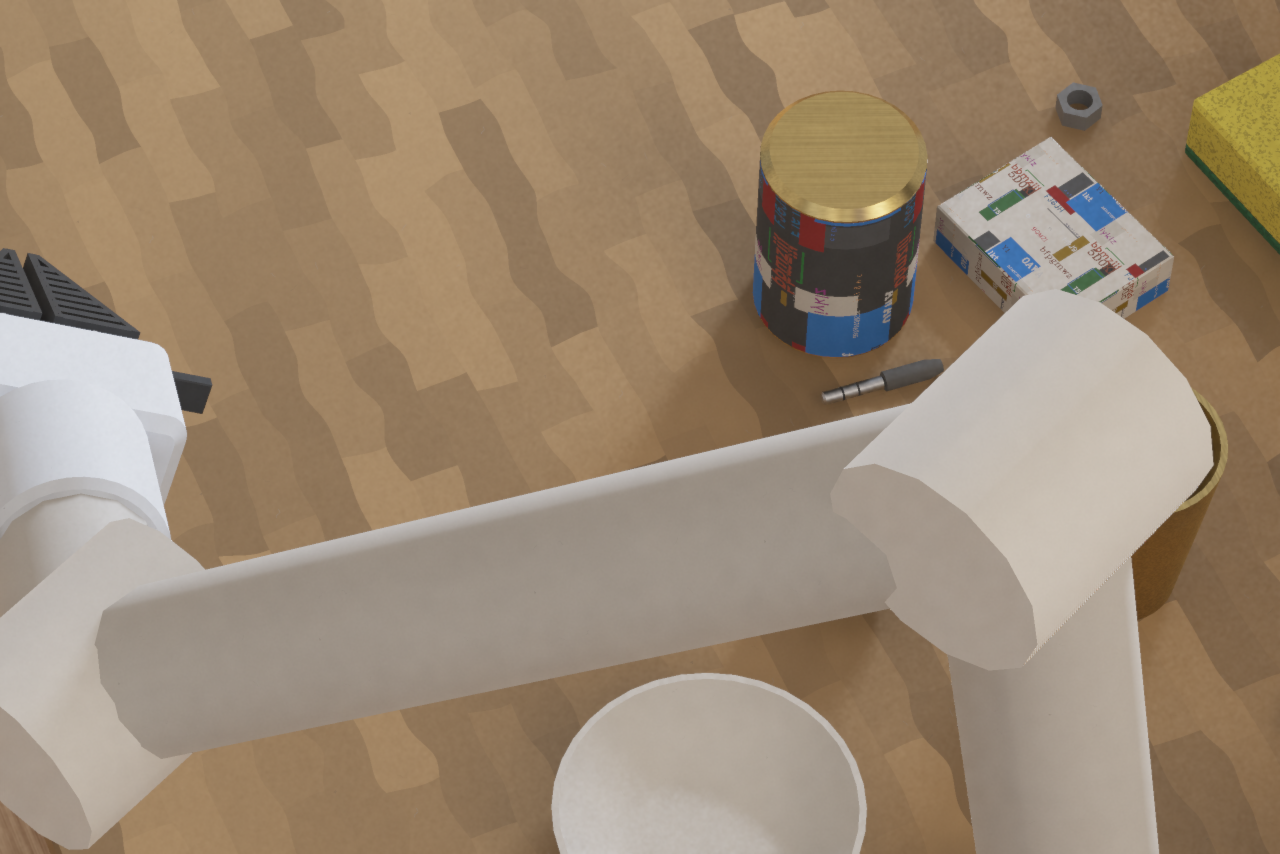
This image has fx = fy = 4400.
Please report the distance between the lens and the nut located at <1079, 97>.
2.10 m.
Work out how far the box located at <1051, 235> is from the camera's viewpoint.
2.02 m.
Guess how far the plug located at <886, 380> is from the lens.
2.00 m.
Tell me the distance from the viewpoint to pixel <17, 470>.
1.48 m.
